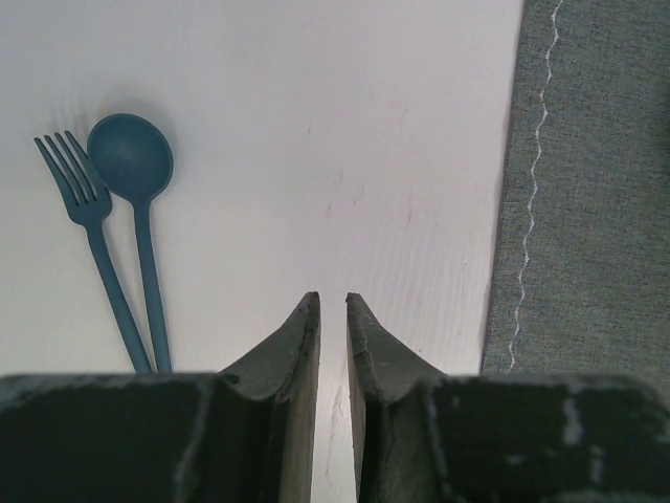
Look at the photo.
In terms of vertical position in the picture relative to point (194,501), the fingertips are further up.
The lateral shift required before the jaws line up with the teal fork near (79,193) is 13.6 cm left.
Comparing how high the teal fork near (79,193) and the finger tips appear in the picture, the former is higher.
